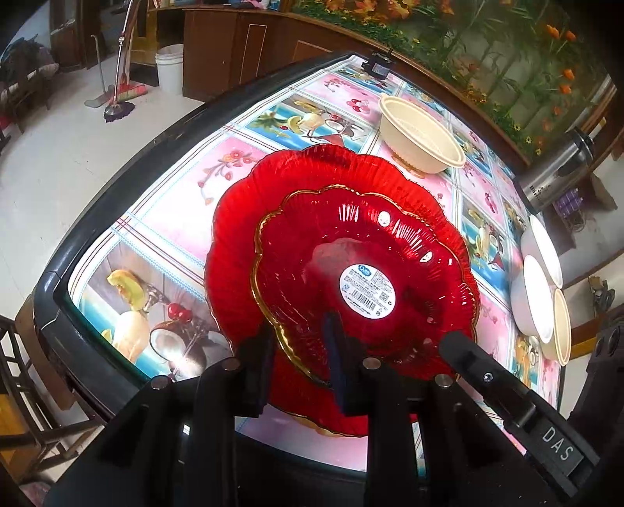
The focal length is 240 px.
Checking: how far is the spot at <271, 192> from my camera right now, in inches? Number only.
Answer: 6.1
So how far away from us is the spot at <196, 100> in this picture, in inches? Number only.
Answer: 52.6
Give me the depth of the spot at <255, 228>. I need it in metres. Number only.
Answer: 0.143
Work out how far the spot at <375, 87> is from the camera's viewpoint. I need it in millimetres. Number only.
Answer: 392
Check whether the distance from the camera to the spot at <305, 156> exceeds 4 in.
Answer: Yes.
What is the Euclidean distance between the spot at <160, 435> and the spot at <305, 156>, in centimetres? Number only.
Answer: 18.1
